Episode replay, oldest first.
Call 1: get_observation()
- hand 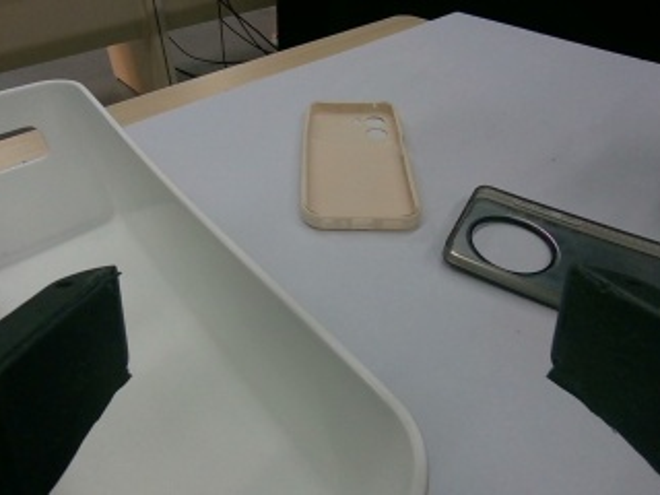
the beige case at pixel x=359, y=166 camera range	359 mm
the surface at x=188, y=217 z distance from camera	172 mm
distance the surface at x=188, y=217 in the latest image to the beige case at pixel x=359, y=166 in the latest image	210 mm
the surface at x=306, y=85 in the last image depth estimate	469 mm
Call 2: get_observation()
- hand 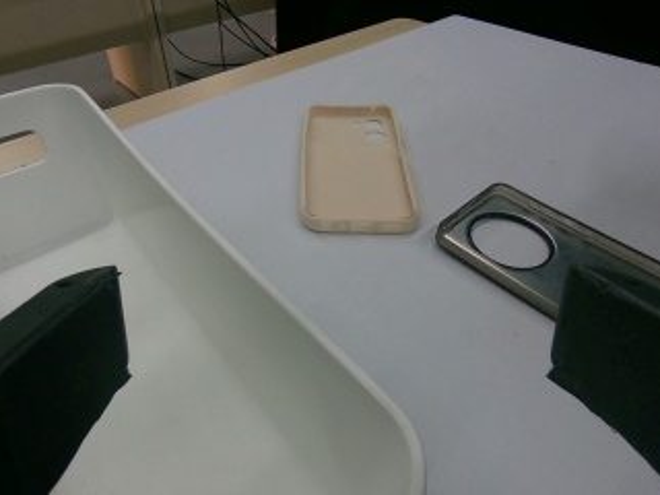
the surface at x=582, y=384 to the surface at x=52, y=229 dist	295 mm
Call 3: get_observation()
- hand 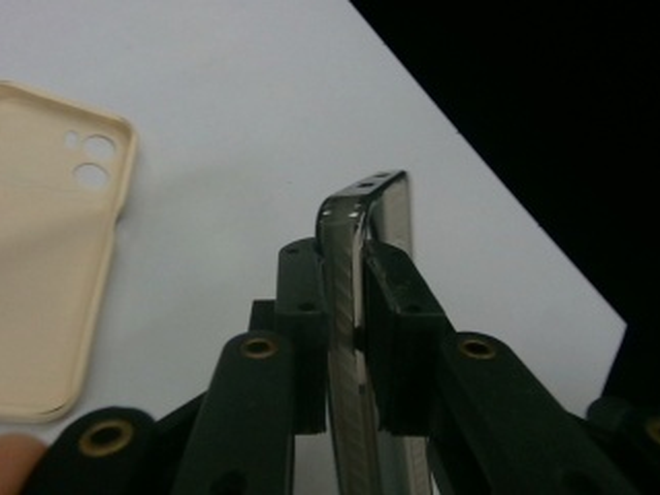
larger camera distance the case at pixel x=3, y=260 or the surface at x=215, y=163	The surface at x=215, y=163
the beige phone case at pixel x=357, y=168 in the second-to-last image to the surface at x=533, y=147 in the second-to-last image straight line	157 mm
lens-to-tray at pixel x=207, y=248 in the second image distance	168 mm
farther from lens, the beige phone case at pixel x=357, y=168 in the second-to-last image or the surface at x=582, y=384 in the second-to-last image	The beige phone case at pixel x=357, y=168 in the second-to-last image
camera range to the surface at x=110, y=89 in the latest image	272 mm
